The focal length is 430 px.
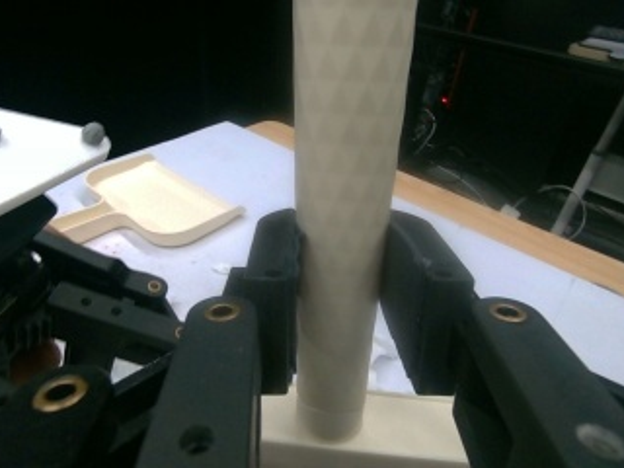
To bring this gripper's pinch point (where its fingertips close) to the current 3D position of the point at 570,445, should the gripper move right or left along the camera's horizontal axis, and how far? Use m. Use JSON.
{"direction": "right", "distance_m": 0.022}

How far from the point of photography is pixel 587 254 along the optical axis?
1.565ft

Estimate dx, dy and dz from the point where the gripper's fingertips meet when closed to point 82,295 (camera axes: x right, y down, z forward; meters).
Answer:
(-0.085, 0.014, 0.029)

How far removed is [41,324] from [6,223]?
0.035 metres

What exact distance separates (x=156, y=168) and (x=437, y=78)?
166.7 cm

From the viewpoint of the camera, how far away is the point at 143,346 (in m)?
0.150

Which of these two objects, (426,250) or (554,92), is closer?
(426,250)

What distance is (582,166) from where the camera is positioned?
150.8 centimetres

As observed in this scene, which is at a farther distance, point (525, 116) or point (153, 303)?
point (525, 116)

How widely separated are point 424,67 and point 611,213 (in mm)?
912

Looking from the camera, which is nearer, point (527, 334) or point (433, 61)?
point (527, 334)

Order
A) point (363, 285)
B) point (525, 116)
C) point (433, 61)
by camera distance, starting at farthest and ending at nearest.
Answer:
point (433, 61)
point (525, 116)
point (363, 285)

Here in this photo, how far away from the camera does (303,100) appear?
0.083m

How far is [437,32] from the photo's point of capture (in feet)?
3.622

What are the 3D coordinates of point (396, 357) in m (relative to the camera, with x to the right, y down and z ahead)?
(0.064, 0.094, 0.322)

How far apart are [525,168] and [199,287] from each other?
166.8 cm

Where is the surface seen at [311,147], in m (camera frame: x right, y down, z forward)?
(0.000, -0.017, 0.085)

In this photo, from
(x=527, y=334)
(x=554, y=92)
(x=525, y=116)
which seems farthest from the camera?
(x=525, y=116)

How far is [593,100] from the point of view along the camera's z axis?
4.683ft

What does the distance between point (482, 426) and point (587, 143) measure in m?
1.720

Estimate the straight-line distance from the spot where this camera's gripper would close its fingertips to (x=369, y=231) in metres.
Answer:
0.024

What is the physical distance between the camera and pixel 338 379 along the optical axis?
0.366 feet

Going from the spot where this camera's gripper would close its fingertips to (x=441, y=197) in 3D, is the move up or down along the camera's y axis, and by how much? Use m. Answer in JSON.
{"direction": "up", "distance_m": 0.053}

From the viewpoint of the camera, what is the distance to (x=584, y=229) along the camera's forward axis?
5.159 feet

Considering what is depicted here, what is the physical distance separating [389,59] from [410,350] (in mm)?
54

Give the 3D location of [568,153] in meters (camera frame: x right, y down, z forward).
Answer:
(0.926, -0.293, 1.537)

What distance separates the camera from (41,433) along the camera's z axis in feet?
0.170
